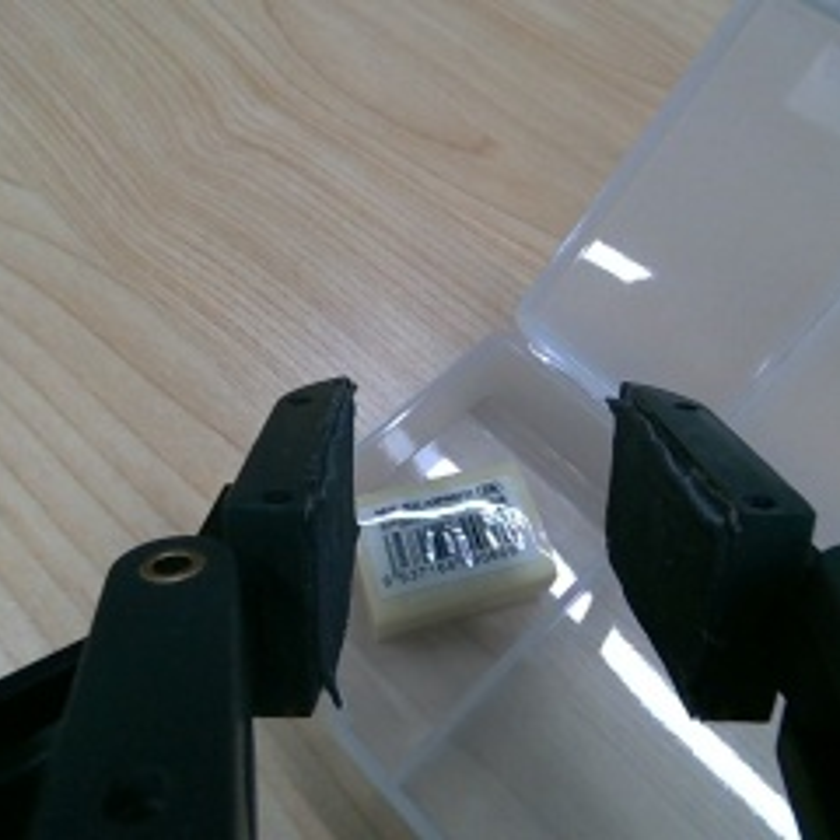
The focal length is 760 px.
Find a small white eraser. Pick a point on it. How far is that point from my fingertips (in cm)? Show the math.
Where the fingertips would meet: at (482, 464), depth ≈ 11.2 cm
Small white eraser: at (456, 565), depth ≈ 13.0 cm
Forward = object depth − fingertip depth = 13.0 − 11.2 = 1.8 cm
Right of the fingertips ≈ -0.3 cm
Down from the fingertips ≈ 1.8 cm
Distance = √(forward² + right² + down²) = √(1.8² + (-0.3)² + 1.8²) = 2.6 cm
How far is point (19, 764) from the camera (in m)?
0.062
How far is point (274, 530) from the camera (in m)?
0.074
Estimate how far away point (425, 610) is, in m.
0.129
